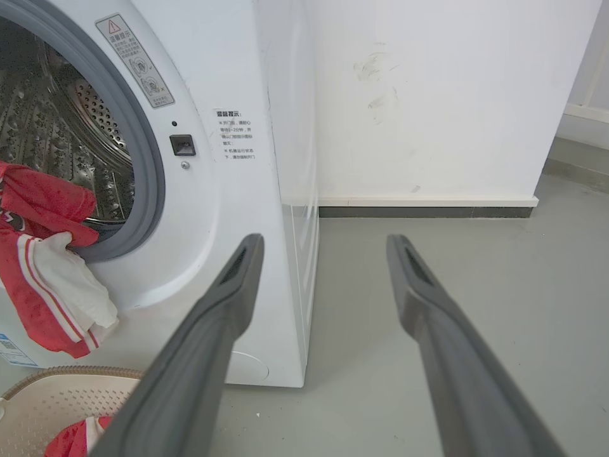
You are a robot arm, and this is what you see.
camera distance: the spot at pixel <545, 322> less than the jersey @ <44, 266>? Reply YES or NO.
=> NO
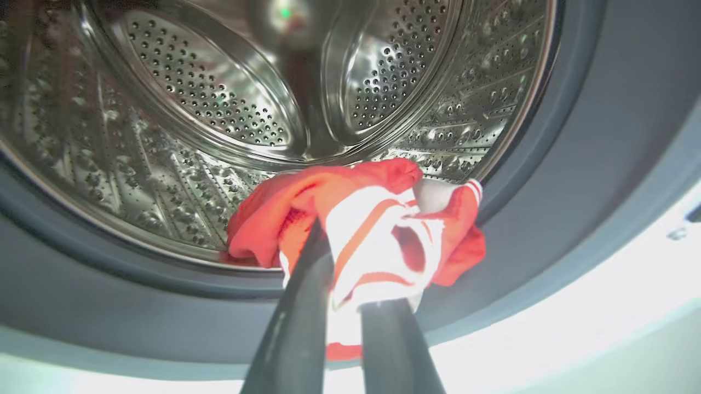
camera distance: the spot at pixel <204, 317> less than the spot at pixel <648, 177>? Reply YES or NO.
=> NO
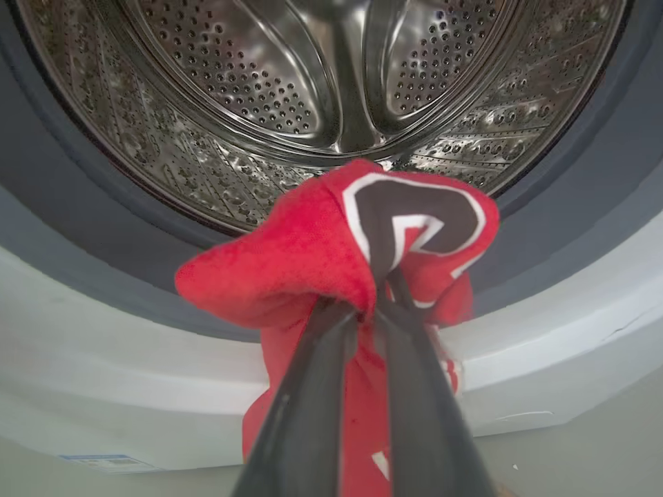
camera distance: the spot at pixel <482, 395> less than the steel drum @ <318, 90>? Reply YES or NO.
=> YES
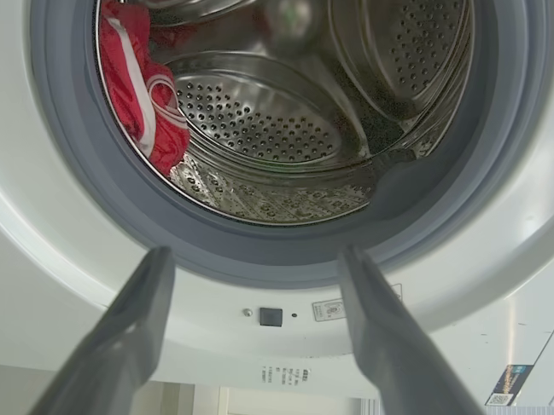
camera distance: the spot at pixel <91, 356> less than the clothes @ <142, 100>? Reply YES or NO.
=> YES
